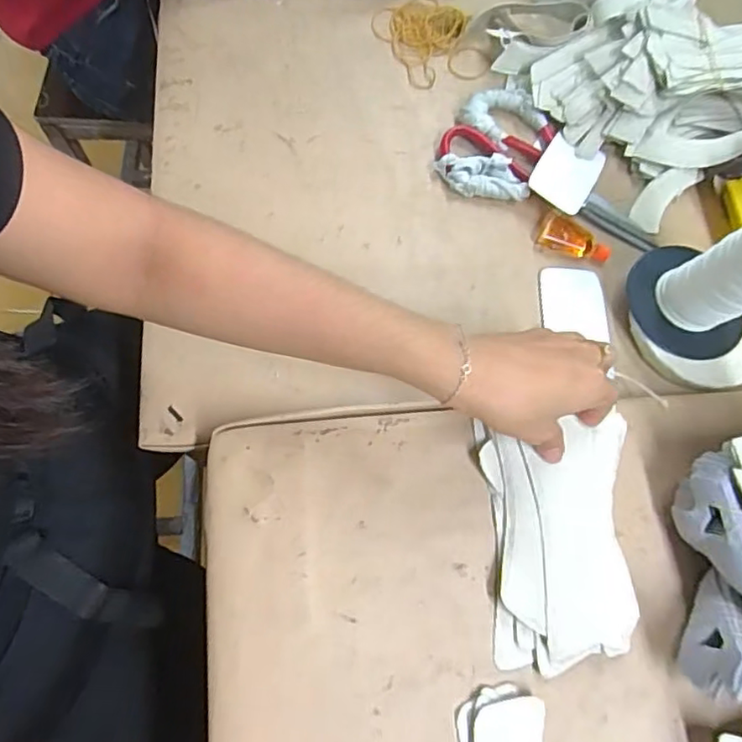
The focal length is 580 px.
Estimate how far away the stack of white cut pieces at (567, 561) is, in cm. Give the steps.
Endpoints: (567, 421), (585, 661)
Real size ≈ 16.2 cm
Apparent size = √((585 − 567)² + (661 − 421)²) = 241 px
Distance = focal length × real size / apparent size = 580 × 16.2 / 241 = 39.0 cm
